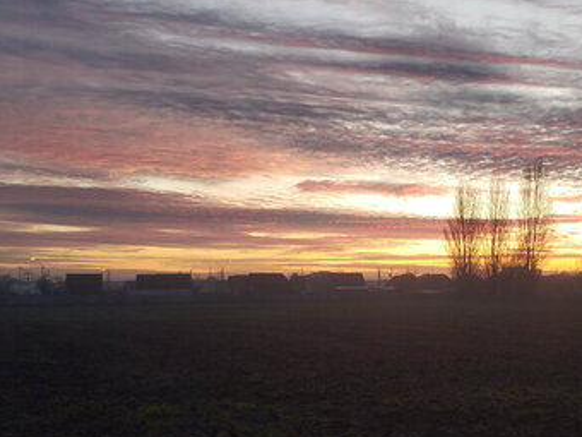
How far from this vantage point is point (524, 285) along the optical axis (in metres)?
61.7

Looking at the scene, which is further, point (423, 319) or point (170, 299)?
point (170, 299)

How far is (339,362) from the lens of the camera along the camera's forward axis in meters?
21.0

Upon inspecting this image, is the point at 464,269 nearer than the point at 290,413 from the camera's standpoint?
No

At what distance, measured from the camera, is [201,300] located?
235 ft

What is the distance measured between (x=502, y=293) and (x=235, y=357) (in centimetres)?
4688

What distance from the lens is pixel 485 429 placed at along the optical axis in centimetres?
1104

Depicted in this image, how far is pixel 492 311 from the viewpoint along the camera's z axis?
47448mm

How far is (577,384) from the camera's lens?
15.3 meters

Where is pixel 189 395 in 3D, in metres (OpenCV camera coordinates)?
(-2.37, 4.25, 15.70)

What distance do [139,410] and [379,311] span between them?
37.8 metres

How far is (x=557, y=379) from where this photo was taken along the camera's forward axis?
53.0ft

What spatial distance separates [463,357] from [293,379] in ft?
22.5

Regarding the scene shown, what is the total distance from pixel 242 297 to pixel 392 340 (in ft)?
170

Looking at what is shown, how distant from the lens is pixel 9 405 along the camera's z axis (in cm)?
1506

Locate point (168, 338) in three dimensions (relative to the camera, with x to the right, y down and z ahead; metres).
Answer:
(-5.42, 5.50, 30.06)

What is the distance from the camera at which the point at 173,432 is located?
1179 cm

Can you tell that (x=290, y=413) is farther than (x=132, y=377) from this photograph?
No

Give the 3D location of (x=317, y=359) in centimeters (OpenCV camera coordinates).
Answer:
(97, 492, 2203)

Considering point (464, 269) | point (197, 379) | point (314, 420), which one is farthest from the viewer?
point (464, 269)

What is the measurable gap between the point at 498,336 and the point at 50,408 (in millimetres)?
19943

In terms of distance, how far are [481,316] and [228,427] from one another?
3327 centimetres

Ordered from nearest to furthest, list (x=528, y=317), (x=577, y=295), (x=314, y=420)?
(x=314, y=420) < (x=528, y=317) < (x=577, y=295)
